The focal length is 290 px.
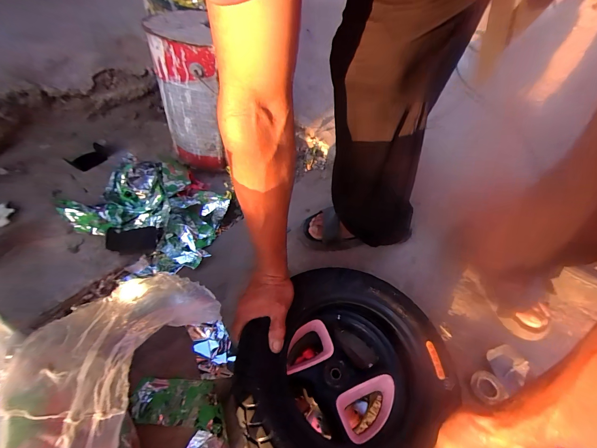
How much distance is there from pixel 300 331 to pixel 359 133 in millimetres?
352

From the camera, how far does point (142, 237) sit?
0.74 meters

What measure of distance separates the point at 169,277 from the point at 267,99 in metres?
0.22

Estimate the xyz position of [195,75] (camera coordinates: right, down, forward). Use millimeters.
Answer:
(-229, -327, 637)

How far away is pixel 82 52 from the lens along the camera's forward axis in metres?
1.00

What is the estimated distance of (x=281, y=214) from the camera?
404 millimetres

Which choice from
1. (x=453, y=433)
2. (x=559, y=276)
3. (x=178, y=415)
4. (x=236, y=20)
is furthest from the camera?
(x=559, y=276)

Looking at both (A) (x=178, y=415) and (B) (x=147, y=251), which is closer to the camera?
(A) (x=178, y=415)

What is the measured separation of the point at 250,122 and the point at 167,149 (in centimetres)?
78.2

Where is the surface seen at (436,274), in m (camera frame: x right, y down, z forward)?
(0.327, 0.120, 0.682)

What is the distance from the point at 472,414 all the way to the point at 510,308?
370 millimetres

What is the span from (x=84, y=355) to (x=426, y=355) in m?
0.45

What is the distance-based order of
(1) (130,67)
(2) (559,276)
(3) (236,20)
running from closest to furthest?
(3) (236,20) < (2) (559,276) < (1) (130,67)

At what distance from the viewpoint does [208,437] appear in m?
0.47

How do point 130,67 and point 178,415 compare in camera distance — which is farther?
point 130,67

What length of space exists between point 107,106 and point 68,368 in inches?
42.75

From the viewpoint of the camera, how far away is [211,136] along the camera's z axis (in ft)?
2.50

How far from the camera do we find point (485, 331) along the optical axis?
59.7 centimetres

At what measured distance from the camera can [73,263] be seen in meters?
0.65

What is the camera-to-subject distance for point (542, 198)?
2.154 feet

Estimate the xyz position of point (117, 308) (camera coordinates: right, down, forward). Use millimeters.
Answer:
(-170, 80, 272)

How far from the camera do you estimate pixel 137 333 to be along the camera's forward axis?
0.28 meters
